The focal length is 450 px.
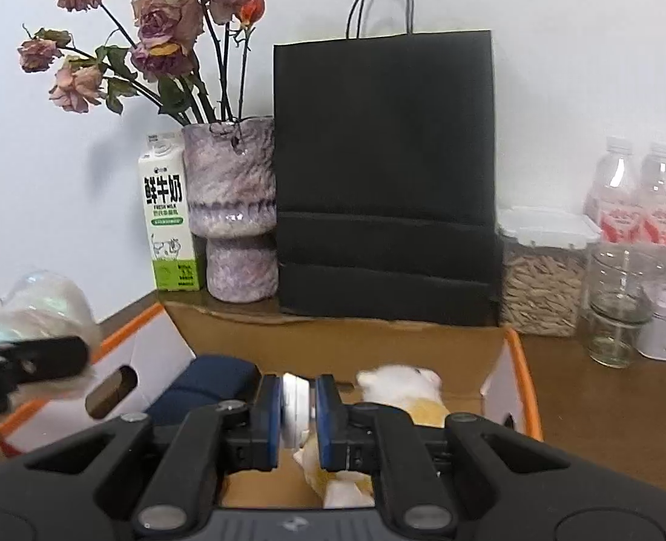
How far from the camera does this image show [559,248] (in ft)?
1.425

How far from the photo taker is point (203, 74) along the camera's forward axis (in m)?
0.524

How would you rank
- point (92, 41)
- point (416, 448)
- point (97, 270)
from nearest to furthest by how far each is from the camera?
point (416, 448), point (92, 41), point (97, 270)

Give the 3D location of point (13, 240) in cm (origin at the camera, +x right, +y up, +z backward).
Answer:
(-81.8, 8.2, -94.6)

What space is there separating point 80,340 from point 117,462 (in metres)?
0.125

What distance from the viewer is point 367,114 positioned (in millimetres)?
462

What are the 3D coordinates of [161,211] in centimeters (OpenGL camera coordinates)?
(-24.4, 8.6, -61.0)

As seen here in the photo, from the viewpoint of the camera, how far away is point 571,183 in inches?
19.93

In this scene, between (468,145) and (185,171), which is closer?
(468,145)

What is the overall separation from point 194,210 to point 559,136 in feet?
1.556

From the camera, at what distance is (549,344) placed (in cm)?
45.8

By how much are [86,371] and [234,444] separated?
0.118 metres

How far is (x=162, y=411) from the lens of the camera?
0.327 metres

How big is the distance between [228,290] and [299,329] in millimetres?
232

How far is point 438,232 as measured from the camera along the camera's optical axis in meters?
0.472

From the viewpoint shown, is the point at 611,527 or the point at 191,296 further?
the point at 191,296

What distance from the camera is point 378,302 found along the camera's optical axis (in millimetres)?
521

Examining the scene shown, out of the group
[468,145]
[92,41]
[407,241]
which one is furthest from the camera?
[92,41]

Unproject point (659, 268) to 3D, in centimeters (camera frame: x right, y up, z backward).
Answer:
(38.4, 0.4, -42.7)

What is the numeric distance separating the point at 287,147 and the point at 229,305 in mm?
228

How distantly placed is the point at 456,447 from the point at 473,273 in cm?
41.1

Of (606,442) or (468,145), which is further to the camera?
(468,145)

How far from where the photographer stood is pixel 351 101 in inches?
18.28
